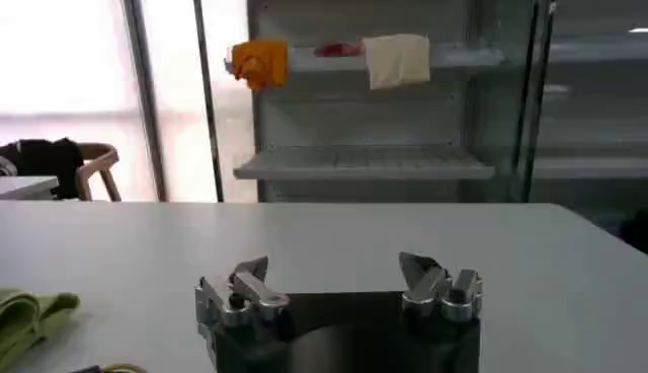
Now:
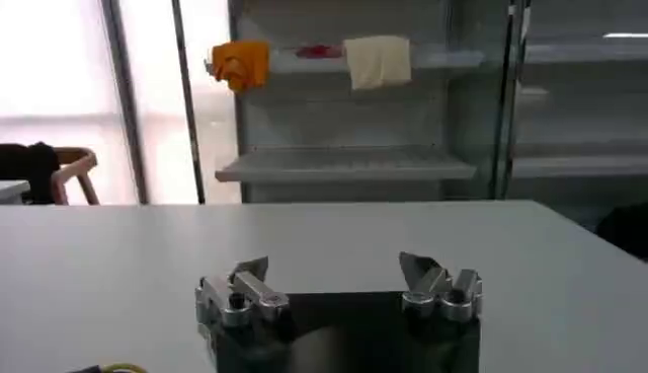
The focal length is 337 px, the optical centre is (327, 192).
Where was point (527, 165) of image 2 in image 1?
[547, 167]
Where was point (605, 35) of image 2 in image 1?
[632, 31]
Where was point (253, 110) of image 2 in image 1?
[271, 109]
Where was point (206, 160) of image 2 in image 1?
[224, 157]
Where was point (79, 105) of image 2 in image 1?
[101, 103]
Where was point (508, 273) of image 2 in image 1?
[533, 278]
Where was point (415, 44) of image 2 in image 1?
[434, 42]
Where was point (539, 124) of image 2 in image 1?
[560, 124]
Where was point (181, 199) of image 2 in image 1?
[199, 196]
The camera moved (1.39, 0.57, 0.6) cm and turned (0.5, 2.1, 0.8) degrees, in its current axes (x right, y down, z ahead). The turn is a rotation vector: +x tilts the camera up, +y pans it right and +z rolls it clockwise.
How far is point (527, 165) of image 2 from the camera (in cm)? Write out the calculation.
In image 1: (547, 167)
Lens distortion: small
With the camera's turn undone = (547, 167) rotated by (-0.5, -2.1, -0.8) degrees = (529, 168)
Disparity in y = 168 − 165 = 3 px, too small to triangulate
Depth by eye ≈ 111.0 cm
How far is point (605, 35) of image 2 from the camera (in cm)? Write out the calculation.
In image 1: (632, 31)
Lens distortion: small
With the camera's turn undone = (632, 31) rotated by (-0.5, -2.1, -0.8) degrees = (607, 36)
Disparity in x = 607 − 605 = 2 px, too small to triangulate
Depth by eye ≈ 129.6 cm
